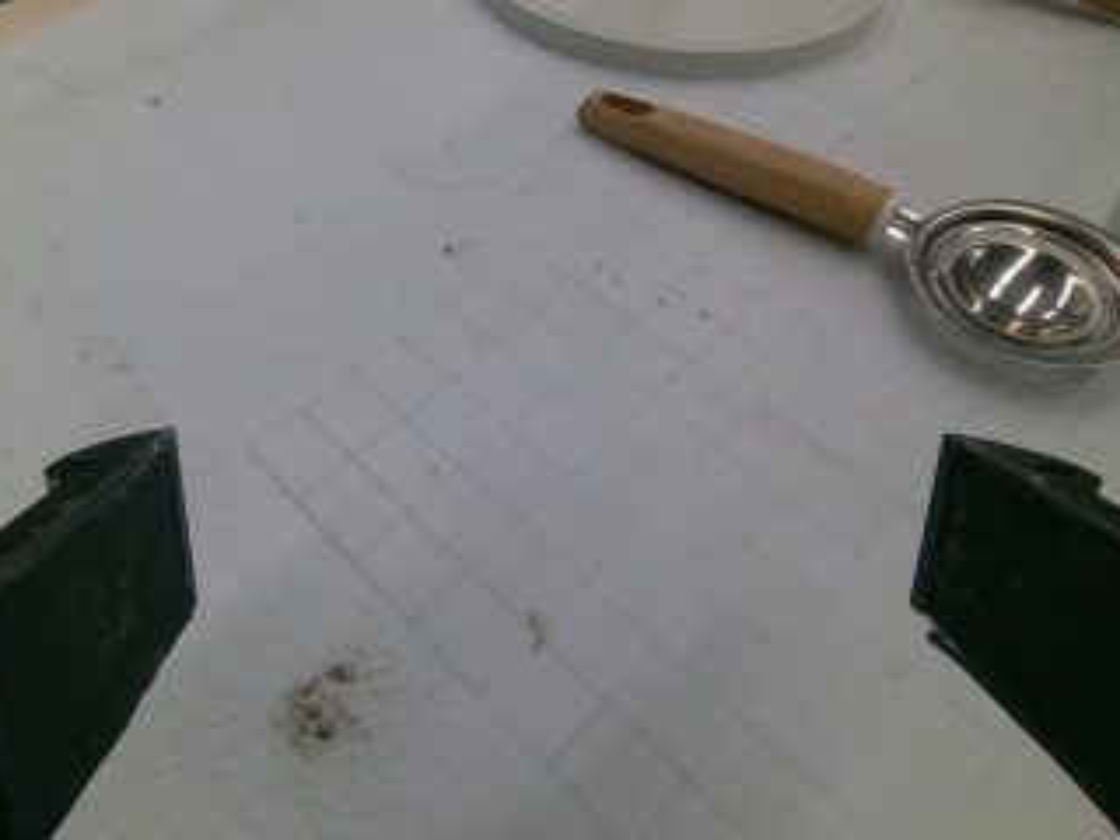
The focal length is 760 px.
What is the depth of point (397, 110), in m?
0.313
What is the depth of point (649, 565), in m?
0.201
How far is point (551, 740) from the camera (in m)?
0.176
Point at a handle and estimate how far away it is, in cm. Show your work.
Pixel: (736, 162)
Opposite edges: (586, 100), (876, 216)
Span in pixels = √((876 − 586)² + (216 − 100)²) = 312 px
Physical span ≈ 11.4 cm
Depth = focal length × physical span ÷ span in pixels = 760 × 11.4 ÷ 312 = 27.8 cm
